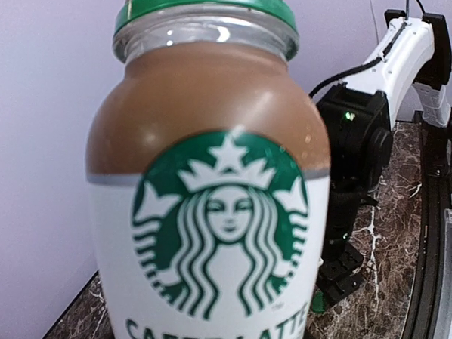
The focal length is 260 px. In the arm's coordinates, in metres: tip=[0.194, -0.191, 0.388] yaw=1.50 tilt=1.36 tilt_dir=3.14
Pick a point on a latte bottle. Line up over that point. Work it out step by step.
Latte bottle: at (207, 158)
Going straight down, the gripper lands at: (210, 306)
Offset right in the picture ≈ 0.022 m
Offset up in the picture ≈ -0.002 m
Picture right, in the arm's axes = (cos(yaw), sin(yaw)) = (cos(1.50), sin(1.50)) = (0.071, 0.997)
Picture up, in the arm's axes = (-sin(yaw), cos(yaw)) = (-0.997, 0.071)
Move = offset right × picture right + offset up × picture up = 0.022 × (0.071, 0.997) + (-0.002) × (-0.997, 0.071) = (0.004, 0.022) m
New position = tip + move = (0.194, -0.191) + (0.004, 0.022) = (0.198, -0.169) m
Length of the move = √(0.004² + 0.022²) = 0.022 m
Lined up to begin with (within 0.02 m)? 0.022 ≥ 0.02, so no
